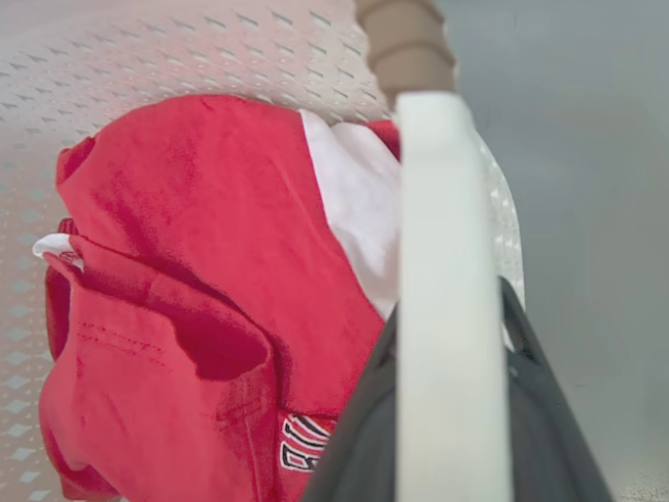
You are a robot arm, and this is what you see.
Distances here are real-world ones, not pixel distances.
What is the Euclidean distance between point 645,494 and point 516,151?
26.3 centimetres
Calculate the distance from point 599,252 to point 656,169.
7.3 centimetres
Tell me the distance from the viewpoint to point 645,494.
30.8 centimetres
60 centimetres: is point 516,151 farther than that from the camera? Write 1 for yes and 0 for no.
0
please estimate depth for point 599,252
32.5 centimetres
